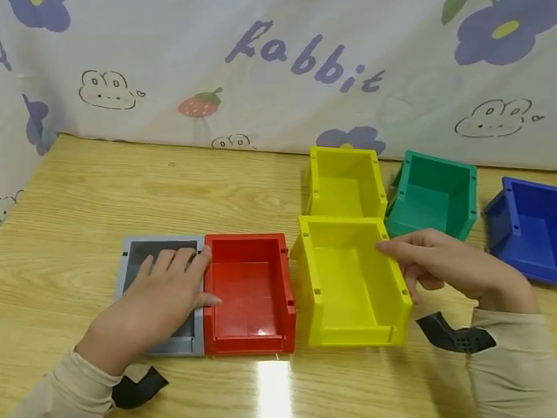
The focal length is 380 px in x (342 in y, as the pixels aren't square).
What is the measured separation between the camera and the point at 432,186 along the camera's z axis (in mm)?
660

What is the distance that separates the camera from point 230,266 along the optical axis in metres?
0.552

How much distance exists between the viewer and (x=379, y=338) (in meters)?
0.447

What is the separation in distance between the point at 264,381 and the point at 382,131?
1.489ft

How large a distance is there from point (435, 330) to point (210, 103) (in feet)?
1.500

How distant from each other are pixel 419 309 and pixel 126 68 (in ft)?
1.923

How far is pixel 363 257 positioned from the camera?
0.528 m

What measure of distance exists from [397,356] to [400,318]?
99mm

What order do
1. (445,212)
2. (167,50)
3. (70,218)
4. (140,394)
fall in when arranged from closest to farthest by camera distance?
(140,394) < (167,50) < (70,218) < (445,212)

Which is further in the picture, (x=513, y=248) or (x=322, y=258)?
(x=513, y=248)

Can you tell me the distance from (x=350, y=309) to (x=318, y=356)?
0.076 metres

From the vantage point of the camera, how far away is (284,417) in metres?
0.445

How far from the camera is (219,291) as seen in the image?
0.532 m

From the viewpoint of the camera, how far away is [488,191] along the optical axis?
696 millimetres

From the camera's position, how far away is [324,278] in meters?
0.525

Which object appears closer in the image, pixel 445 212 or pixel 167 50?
pixel 167 50

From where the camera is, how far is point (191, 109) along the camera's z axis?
1.997 feet

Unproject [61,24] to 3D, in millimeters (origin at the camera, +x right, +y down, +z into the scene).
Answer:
(-298, -282, 477)

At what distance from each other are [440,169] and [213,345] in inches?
17.92

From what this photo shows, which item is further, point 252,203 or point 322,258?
point 252,203

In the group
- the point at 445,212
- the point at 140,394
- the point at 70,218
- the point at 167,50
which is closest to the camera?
the point at 140,394

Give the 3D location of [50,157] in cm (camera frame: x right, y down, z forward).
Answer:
(-41.7, -10.4, 64.8)

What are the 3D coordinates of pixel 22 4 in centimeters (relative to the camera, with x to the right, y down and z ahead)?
(-34.3, -30.4, 45.7)
